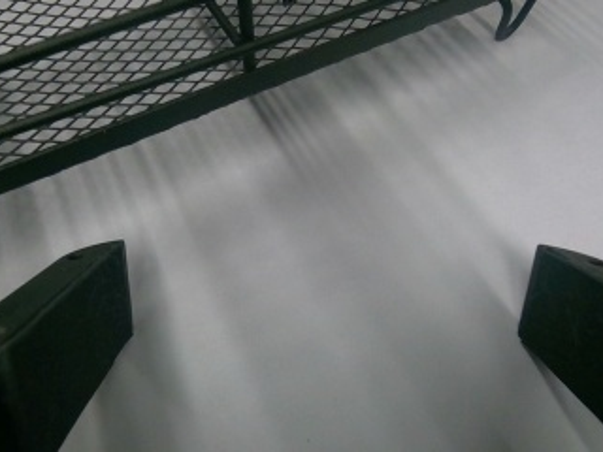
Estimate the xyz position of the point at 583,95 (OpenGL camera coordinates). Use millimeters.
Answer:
(96, 45, -142)

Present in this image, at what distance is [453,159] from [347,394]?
0.08m

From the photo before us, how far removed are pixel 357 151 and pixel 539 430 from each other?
86 millimetres

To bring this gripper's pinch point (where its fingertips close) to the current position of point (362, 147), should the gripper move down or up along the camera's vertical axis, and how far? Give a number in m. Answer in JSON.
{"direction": "up", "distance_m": 0.031}

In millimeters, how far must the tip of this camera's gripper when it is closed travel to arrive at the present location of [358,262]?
12

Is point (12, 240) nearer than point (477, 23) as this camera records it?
Yes

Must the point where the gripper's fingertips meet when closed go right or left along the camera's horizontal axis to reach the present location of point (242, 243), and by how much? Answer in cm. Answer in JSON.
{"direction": "left", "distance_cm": 2.1}

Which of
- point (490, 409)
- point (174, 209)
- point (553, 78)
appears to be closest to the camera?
point (490, 409)

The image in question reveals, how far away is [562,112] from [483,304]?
77mm

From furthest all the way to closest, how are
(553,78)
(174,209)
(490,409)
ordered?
(553,78) → (174,209) → (490,409)

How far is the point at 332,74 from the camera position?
14.4cm

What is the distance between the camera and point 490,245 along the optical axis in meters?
0.12

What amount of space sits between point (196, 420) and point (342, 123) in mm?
97

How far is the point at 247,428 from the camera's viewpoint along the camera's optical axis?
9.4 centimetres

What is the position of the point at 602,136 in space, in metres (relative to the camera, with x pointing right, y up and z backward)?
(0.096, 0.029, -0.135)

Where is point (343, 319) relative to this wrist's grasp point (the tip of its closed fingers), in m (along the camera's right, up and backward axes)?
(0.007, -0.017, 0.008)

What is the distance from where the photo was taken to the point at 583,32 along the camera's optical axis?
0.16 meters

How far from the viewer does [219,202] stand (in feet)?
0.40

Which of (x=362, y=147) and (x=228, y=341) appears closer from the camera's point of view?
(x=228, y=341)

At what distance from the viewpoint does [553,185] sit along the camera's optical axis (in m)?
0.13

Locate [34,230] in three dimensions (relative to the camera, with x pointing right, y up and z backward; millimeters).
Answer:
(-78, -1, -116)

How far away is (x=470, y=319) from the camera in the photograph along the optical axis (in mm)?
105

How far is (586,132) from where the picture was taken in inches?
5.32

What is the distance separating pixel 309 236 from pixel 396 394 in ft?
0.15

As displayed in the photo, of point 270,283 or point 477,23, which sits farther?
point 477,23

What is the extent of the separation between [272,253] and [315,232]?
1.4 centimetres

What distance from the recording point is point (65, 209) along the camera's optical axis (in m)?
0.12
